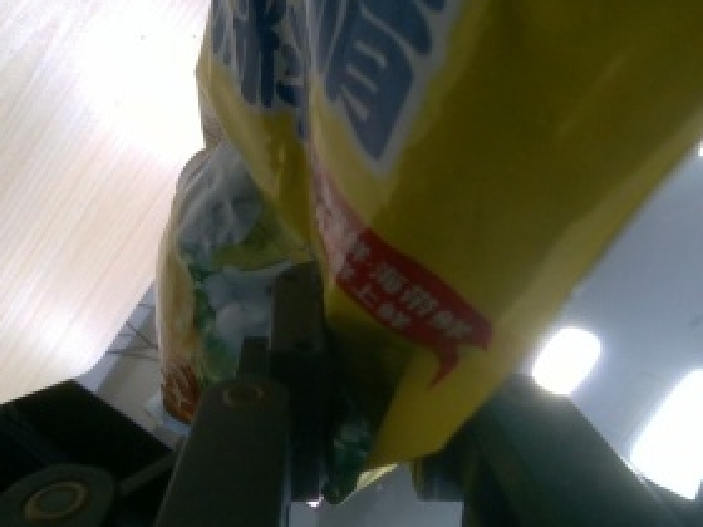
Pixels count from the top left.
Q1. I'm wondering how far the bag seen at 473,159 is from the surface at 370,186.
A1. 0.013 m

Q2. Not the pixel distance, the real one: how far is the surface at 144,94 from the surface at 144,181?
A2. 0.086 m

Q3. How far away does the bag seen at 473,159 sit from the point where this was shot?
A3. 0.057 m

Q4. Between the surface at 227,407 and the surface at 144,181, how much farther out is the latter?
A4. 0.352 m

